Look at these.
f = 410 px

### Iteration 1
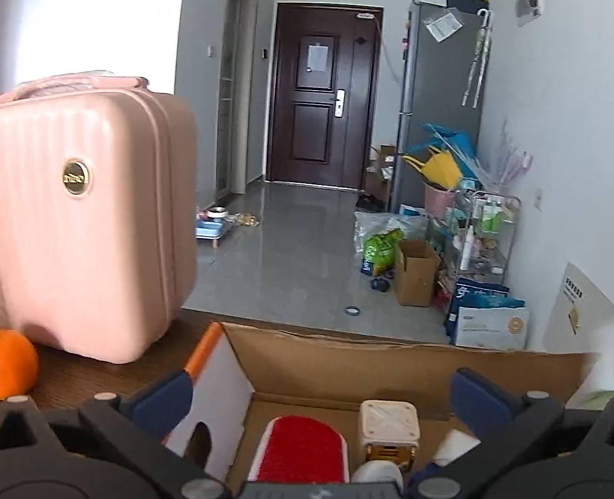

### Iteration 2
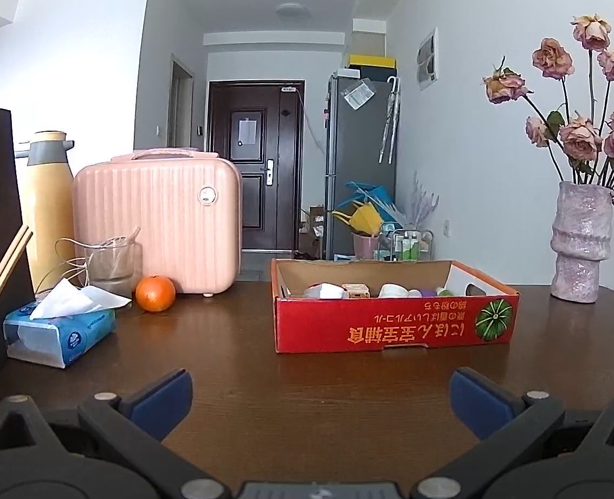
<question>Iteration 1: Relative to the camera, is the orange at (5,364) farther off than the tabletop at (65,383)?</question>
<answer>No</answer>
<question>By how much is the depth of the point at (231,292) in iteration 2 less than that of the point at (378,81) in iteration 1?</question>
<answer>340.0 cm</answer>
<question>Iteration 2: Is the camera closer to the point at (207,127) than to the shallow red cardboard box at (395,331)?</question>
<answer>No</answer>
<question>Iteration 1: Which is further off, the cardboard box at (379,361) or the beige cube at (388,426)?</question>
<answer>The cardboard box</answer>
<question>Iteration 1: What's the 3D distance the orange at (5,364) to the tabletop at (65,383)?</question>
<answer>6.2 cm</answer>
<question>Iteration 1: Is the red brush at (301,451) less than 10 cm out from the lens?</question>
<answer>No</answer>
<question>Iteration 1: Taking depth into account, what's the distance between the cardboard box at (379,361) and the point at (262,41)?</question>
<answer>424.0 cm</answer>
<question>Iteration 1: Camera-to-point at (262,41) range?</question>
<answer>384.3 cm</answer>
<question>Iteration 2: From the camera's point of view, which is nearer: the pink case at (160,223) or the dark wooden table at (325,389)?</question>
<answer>The dark wooden table</answer>
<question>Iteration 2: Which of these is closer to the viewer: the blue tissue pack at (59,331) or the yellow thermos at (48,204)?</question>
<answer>The blue tissue pack</answer>
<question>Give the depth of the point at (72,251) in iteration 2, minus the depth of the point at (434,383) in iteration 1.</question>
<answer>36.8 cm</answer>
